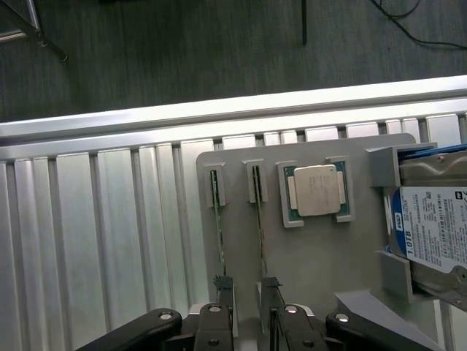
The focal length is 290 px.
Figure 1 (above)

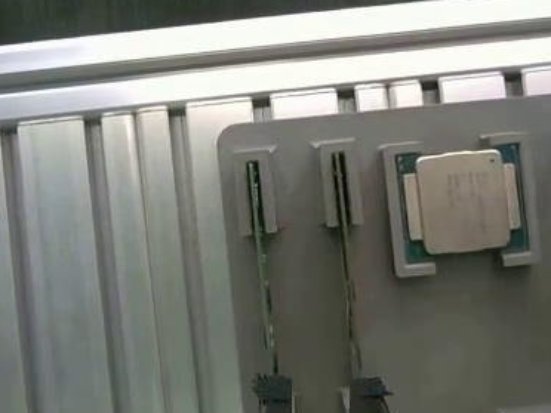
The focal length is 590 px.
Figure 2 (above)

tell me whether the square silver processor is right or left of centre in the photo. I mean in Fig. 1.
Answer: right
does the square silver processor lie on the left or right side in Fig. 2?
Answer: right
